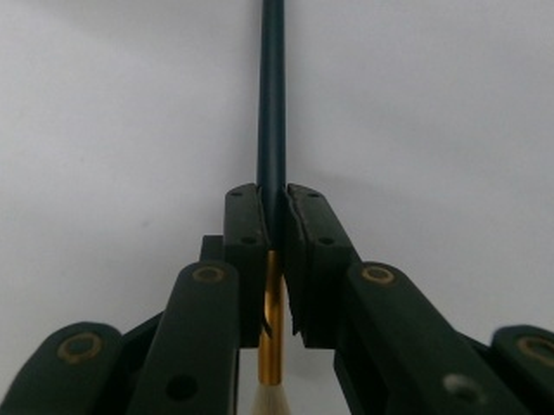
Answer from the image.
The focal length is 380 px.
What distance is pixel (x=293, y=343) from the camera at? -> 12.6 centimetres.
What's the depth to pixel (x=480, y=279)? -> 13.2 centimetres.
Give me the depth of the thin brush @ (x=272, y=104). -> 9.7 centimetres.
